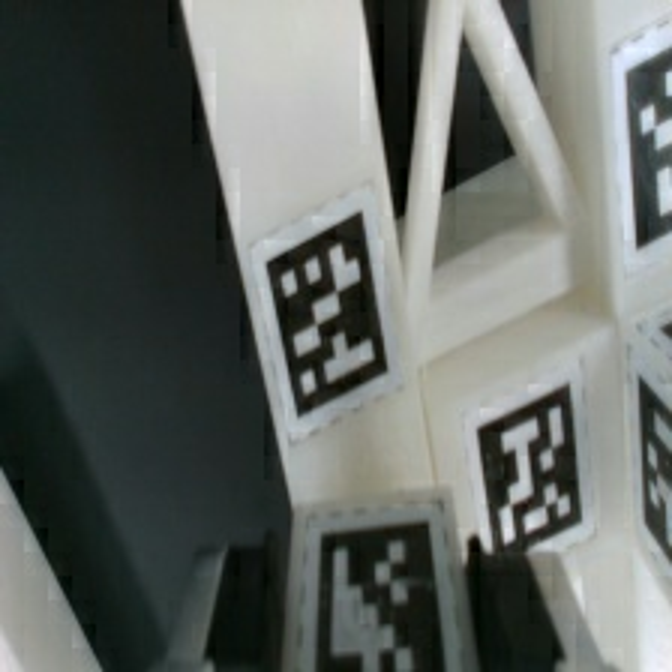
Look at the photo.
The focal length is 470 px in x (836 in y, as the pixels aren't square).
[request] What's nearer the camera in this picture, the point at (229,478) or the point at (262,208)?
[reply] the point at (262,208)
